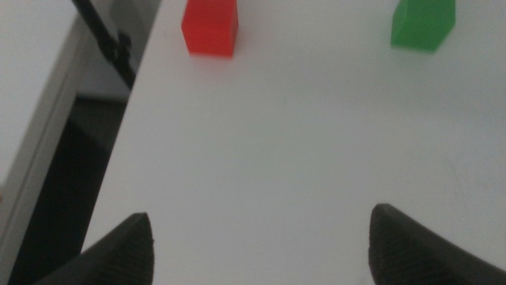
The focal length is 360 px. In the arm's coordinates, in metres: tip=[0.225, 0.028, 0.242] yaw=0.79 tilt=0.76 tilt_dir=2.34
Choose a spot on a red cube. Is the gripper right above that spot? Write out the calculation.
Red cube: at (211, 28)
Going straight down, the gripper lands at: (256, 271)
Offset right in the picture ≈ -0.042 m
Offset up in the picture ≈ 0.236 m
Picture right, in the arm's axes = (cos(yaw), sin(yaw)) = (cos(0.79), sin(0.79)) = (0.704, 0.710)
Picture up, in the arm's axes = (-sin(yaw), cos(yaw)) = (-0.710, 0.704)
Move = offset right · picture right + offset up · picture up = -0.042 · (0.704, 0.710) + 0.236 · (-0.710, 0.704) = (-0.197, 0.136) m
New position = tip + move = (0.225, 0.028) + (-0.197, 0.136) = (0.028, 0.164) m
Distance to move = √((-0.197)² + 0.136²) = 0.239 m
Lined up (within 0.02 m)? 0.239 ≥ 0.02, so no
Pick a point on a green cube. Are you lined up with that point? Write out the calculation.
Green cube: at (423, 23)
Going straight down, the gripper lands at: (256, 271)
Offset right in the picture ≈ 0.183 m
Offset up in the picture ≈ 0.243 m
Picture right, in the arm's axes = (cos(yaw), sin(yaw)) = (cos(0.79), sin(0.79)) = (0.704, 0.710)
Picture up, in the arm's axes = (-sin(yaw), cos(yaw)) = (-0.710, 0.704)
Move = offset right · picture right + offset up · picture up = 0.183 · (0.704, 0.710) + 0.243 · (-0.710, 0.704) = (-0.044, 0.301) m
New position = tip + move = (0.225, 0.028) + (-0.044, 0.301) = (0.181, 0.329) m
Distance to move = √((-0.044)² + 0.301²) = 0.304 m
Lined up (within 0.02 m)? 0.304 ≥ 0.02, so no
